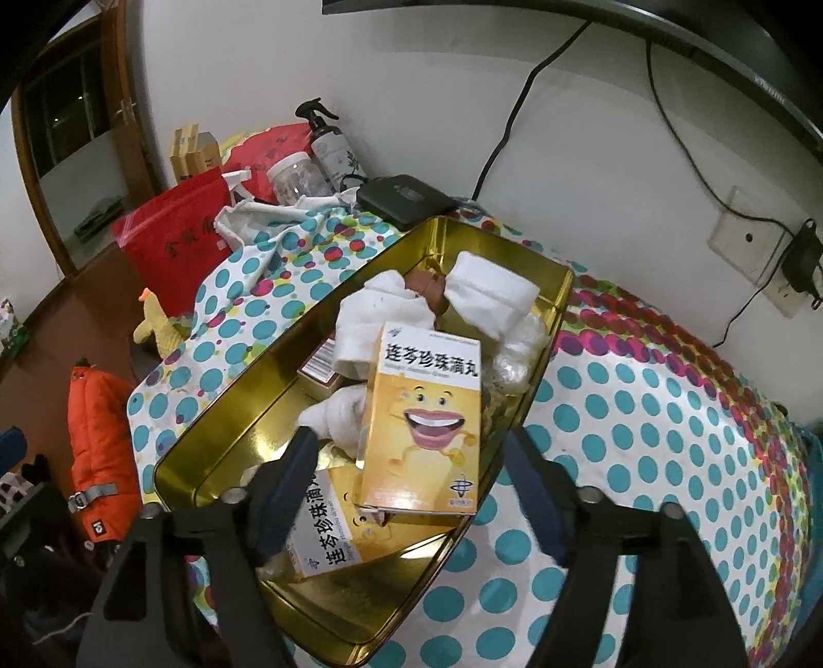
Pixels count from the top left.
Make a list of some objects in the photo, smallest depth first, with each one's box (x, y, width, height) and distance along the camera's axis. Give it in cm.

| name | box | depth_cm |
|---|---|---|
| yellow medicine box | [357, 323, 124, 192] | 12.7 |
| gold metal tray | [155, 217, 417, 449] | 19.5 |
| clear plastic wrapper | [492, 312, 57, 82] | 21.9 |
| red bag | [112, 168, 119, 149] | 30.3 |
| clear plastic jar | [267, 152, 66, 54] | 37.7 |
| yellow plush toy | [133, 288, 51, 71] | 38.4 |
| black spray bottle | [295, 98, 71, 94] | 41.1 |
| red bag | [222, 122, 90, 82] | 43.1 |

